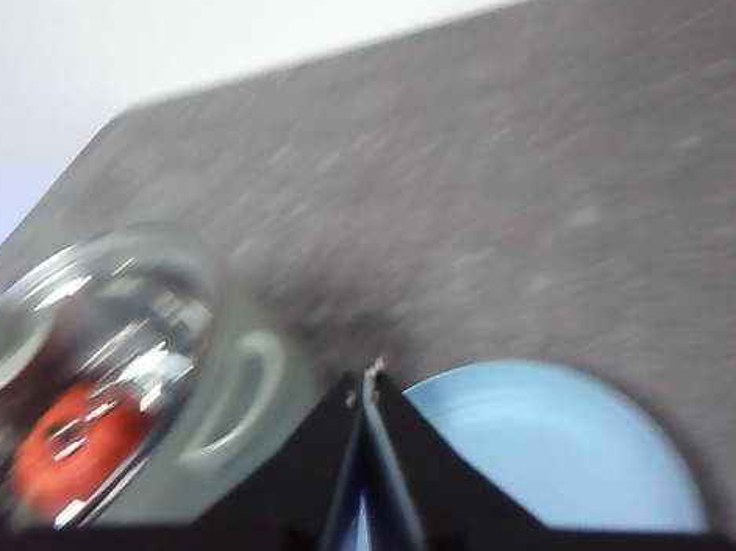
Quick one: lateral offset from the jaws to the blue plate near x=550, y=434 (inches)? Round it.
4 in right
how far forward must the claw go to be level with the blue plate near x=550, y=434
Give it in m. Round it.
0.20 m
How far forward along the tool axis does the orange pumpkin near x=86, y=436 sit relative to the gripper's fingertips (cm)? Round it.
22 cm
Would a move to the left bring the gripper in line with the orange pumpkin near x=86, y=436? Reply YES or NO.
YES
